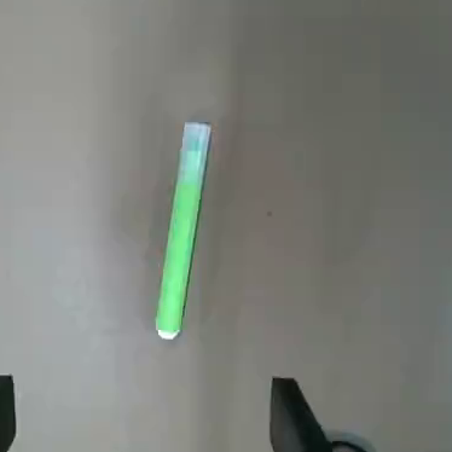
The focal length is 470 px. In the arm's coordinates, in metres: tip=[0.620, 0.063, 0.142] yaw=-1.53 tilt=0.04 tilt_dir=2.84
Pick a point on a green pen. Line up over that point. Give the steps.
Green pen: pixel (181, 232)
Going straight down, the gripper lands at: (163, 282)
Error right in the image ≈ 0.011 m
Error up in the image ≈ 0.031 m
Image right, in the arm's axes = (cos(yaw), sin(yaw)) = (cos(-1.53), sin(-1.53)) = (0.041, -0.999)
Image up, in the arm's axes = (-sin(yaw), cos(yaw)) = (0.999, 0.041)
Move = error right × image right + error up × image up = 0.011 × (0.041, -0.999) + 0.031 × (0.999, 0.041) = (0.031, -0.010) m
New position = tip + move = (0.620, 0.063) + (0.031, -0.010) = (0.651, 0.053) m
Length of the move = √(0.031² + (-0.010)²) = 0.033 m
Lined up before the move (within 0.02 m)? 0.033 ≥ 0.02, so no
